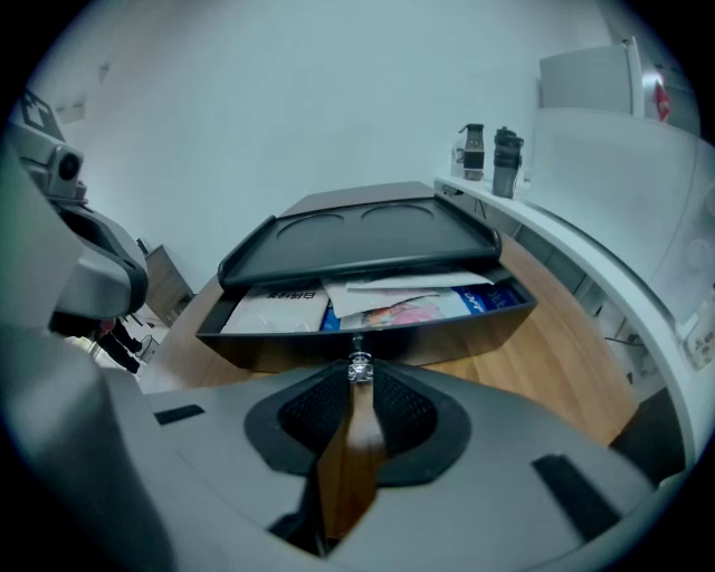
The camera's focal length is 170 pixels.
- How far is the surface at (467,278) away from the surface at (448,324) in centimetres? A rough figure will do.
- 5 centimeters
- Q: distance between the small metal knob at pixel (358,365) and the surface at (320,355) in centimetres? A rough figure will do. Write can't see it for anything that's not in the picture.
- 3 centimeters
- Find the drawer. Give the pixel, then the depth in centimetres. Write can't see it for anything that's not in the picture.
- (447,332), 11 centimeters
